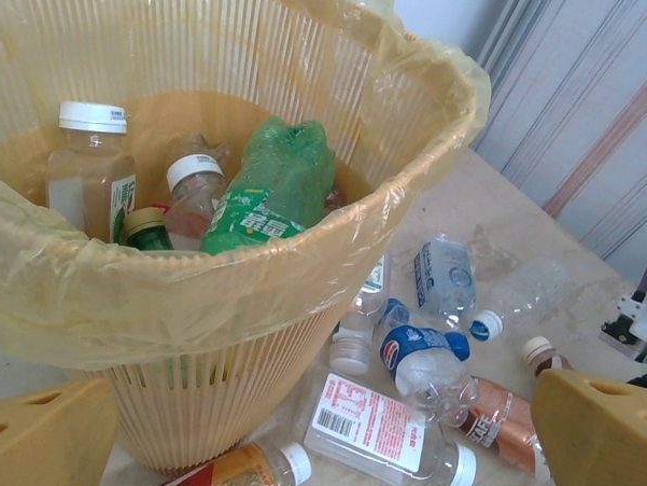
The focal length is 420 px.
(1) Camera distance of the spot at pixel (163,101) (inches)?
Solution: about 13.1 in
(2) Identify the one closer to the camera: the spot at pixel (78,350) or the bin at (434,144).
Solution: the spot at pixel (78,350)
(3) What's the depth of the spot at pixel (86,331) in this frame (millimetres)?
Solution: about 119 mm
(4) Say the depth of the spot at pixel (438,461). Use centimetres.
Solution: about 34.9 cm
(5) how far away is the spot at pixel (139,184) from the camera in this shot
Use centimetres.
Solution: about 34.9 cm
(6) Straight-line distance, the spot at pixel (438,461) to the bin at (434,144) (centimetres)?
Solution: about 28.4 cm
